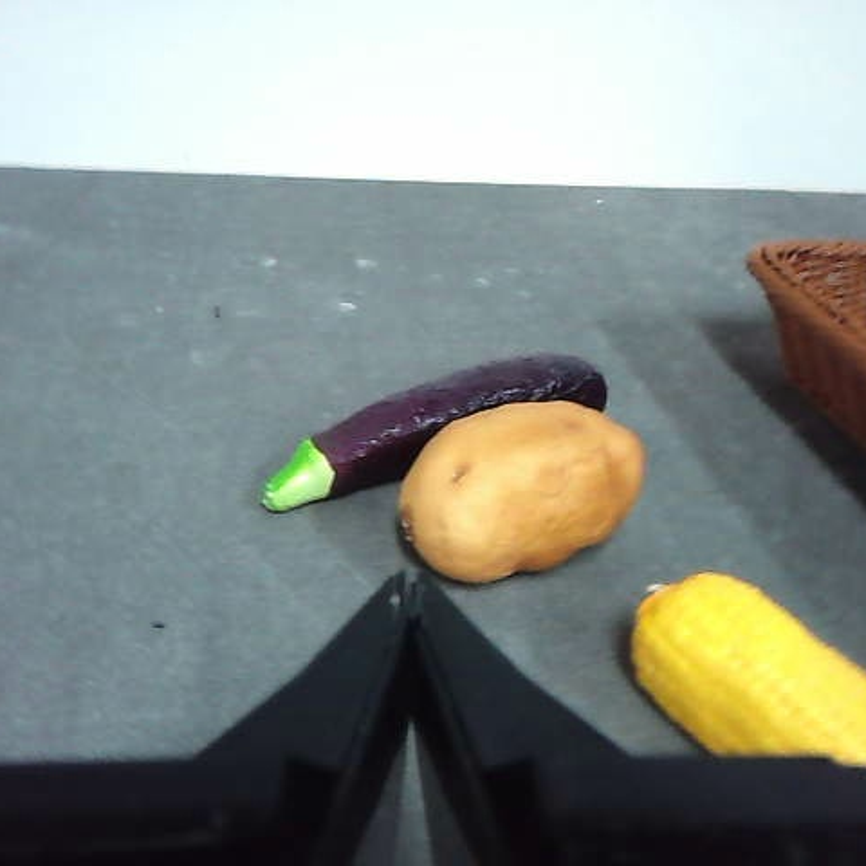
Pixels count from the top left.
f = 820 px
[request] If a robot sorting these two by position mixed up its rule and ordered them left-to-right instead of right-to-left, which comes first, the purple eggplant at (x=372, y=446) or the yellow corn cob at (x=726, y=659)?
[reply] the purple eggplant
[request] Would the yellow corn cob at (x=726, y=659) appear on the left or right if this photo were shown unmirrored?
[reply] right
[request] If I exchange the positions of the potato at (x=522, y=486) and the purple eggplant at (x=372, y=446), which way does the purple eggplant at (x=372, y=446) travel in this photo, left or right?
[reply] right
